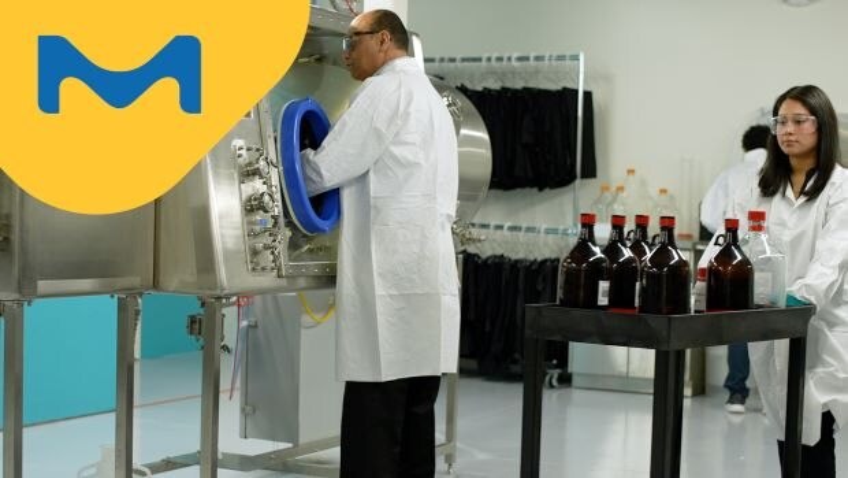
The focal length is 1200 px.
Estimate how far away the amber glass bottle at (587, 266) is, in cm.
276.8
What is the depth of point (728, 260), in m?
2.902
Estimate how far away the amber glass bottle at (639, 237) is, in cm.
289.6
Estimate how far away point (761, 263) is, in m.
3.102
